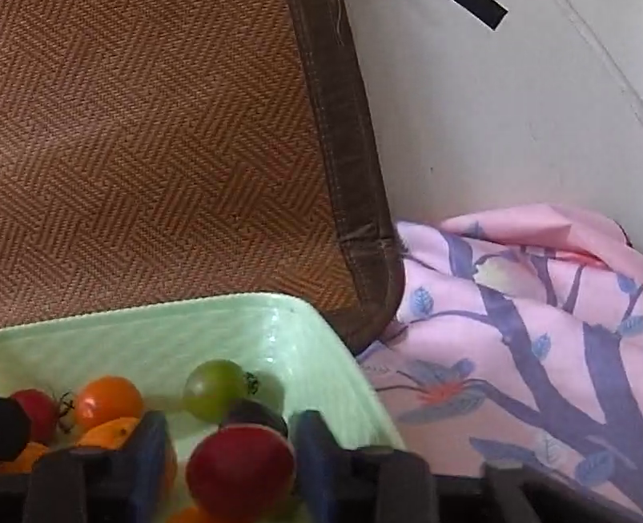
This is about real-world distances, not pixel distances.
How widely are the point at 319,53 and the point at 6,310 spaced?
0.857 ft

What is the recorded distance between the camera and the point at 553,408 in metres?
0.26

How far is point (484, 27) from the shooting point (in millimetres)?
376

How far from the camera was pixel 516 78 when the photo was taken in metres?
0.39

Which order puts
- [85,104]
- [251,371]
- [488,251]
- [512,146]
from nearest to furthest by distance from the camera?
[251,371]
[85,104]
[488,251]
[512,146]

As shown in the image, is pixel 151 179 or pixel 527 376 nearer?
pixel 527 376

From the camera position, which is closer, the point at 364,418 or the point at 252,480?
the point at 252,480

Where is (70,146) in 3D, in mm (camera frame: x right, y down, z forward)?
(-149, -71, 334)

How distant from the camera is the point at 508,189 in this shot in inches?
16.31

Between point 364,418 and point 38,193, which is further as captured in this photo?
point 38,193

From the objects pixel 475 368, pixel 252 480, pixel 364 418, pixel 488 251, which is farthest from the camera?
pixel 488 251

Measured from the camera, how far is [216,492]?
125 millimetres

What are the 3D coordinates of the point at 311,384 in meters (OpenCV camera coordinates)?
(-0.004, 0.048, 0.233)

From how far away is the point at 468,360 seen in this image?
300 mm

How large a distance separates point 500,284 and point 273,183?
151mm

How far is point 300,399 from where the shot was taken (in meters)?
0.24

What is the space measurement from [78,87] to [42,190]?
0.07 meters

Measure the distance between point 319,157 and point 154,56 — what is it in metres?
0.12

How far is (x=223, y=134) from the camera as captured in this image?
1.131 feet

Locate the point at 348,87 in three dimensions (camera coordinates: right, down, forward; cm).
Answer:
(1.8, -10.4, 35.1)

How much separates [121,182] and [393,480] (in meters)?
0.30

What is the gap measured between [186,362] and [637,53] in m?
0.40

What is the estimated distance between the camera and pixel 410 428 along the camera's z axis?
24.8cm
